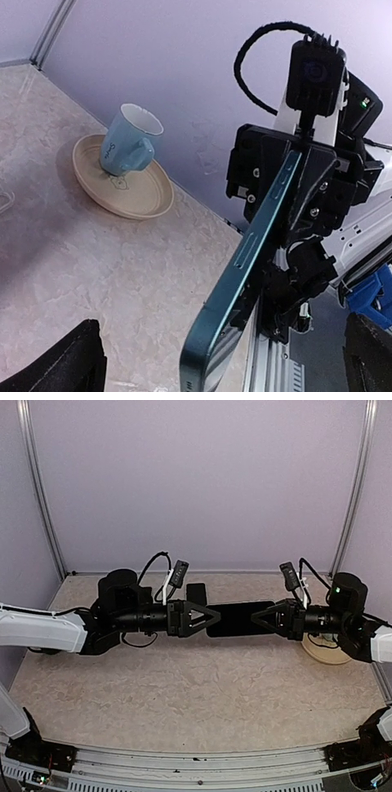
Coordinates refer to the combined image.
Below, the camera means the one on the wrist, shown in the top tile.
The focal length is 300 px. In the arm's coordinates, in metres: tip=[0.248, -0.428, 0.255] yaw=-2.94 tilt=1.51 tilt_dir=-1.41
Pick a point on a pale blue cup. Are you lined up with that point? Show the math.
Pale blue cup: pixel (129, 145)
Spot straight below the gripper: (223, 336)
Gap right in the image ≈ -0.065 m
Gap up in the image ≈ 0.379 m
Image right, in the arm's axes = (cos(yaw), sin(yaw)) = (cos(-2.94), sin(-2.94)) = (-0.980, -0.200)
Image up, in the arm's axes = (-sin(yaw), cos(yaw)) = (0.200, -0.980)
Move = gap right * image right + gap up * image up = -0.065 * (-0.980, -0.200) + 0.379 * (0.200, -0.980) = (0.140, -0.358) m
Goal = tip + move = (0.248, -0.428) + (0.140, -0.358) = (0.388, -0.786) m
Length of the move = sqrt(0.140^2 + (-0.358)^2) = 0.384 m
Lined up (within 0.02 m)? 0.384 >= 0.02, so no
